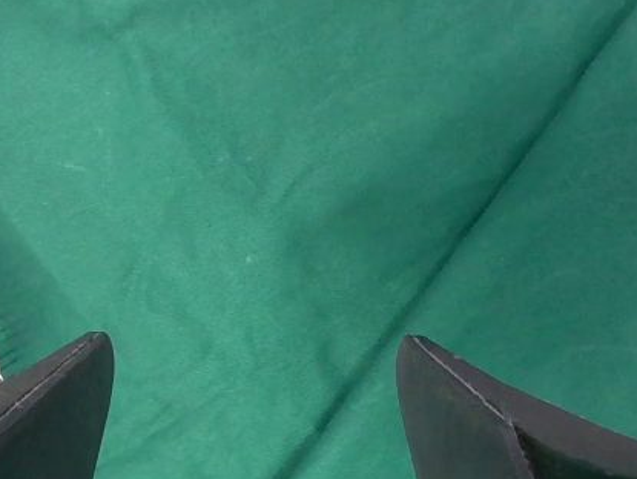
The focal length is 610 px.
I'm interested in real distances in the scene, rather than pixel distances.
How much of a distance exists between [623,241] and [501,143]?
55 mm

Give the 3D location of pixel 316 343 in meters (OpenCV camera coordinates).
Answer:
(-0.001, 0.042, 0.243)

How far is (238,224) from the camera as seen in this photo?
0.238 metres

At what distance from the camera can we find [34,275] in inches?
9.93

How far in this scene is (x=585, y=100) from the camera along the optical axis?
0.215 metres

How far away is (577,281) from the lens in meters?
0.226

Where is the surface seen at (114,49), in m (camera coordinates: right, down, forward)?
(-0.080, -0.074, 0.231)

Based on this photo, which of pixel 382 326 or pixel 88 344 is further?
pixel 382 326

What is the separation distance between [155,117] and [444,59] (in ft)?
0.359

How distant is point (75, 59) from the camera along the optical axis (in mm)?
233

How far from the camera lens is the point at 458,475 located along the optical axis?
103 mm

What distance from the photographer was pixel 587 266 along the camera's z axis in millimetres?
225

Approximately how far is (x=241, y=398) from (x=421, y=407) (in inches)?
5.52

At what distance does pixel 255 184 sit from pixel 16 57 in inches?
4.39

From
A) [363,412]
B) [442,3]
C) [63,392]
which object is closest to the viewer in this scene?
[63,392]

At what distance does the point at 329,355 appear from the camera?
243mm

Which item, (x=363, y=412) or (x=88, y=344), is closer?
(x=88, y=344)

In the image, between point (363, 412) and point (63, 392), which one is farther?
point (363, 412)

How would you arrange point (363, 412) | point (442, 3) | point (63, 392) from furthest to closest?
1. point (363, 412)
2. point (442, 3)
3. point (63, 392)

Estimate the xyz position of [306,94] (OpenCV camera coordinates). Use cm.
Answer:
(-0.5, -5.3, 22.6)

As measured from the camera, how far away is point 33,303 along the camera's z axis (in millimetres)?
255

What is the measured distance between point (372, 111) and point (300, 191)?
3.9 cm

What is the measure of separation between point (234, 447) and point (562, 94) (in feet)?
0.615
